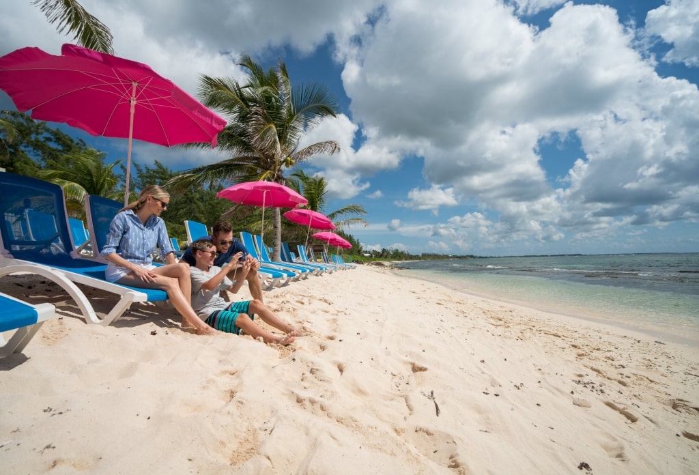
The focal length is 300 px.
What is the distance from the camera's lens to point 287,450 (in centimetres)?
126

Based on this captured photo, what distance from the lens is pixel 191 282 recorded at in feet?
9.07

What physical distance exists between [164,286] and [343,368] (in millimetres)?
1642

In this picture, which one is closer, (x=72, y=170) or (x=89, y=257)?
(x=89, y=257)

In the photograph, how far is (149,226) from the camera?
9.87 feet

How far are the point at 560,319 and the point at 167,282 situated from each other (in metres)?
6.61

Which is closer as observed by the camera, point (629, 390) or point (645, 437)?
point (645, 437)

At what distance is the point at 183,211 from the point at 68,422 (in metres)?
29.2

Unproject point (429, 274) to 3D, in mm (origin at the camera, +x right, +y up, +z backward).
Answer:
(5762, -2673, -21812)

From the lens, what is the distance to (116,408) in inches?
52.7

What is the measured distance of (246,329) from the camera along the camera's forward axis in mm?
2598

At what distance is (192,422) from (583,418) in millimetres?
2368

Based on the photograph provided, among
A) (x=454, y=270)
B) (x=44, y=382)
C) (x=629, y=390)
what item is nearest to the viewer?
(x=44, y=382)

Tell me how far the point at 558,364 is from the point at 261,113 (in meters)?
11.8

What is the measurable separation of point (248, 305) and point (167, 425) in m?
1.58

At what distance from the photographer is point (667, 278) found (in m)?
15.6

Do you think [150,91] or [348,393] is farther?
[150,91]

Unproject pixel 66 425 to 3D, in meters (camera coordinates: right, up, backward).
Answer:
(-1.12, -0.75, -1.21)

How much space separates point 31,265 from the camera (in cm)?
238

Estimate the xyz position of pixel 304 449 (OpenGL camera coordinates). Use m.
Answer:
(-0.19, -0.90, -1.29)

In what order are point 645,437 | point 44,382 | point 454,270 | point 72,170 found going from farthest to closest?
point 454,270
point 72,170
point 645,437
point 44,382

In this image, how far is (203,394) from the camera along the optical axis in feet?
5.09

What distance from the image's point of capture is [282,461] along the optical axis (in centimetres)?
121
